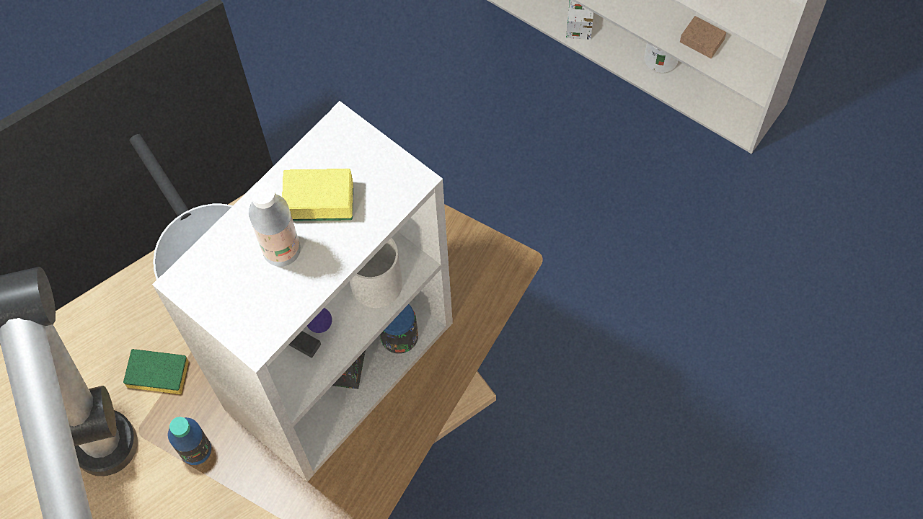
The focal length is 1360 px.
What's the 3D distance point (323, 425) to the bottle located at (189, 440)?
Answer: 23 cm
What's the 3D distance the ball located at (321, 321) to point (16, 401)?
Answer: 44 cm
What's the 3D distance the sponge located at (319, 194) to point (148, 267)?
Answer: 71 cm
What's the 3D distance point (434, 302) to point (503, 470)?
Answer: 86 cm
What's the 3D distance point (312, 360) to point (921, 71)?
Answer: 206 cm
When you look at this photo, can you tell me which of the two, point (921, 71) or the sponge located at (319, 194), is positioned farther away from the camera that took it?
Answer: point (921, 71)
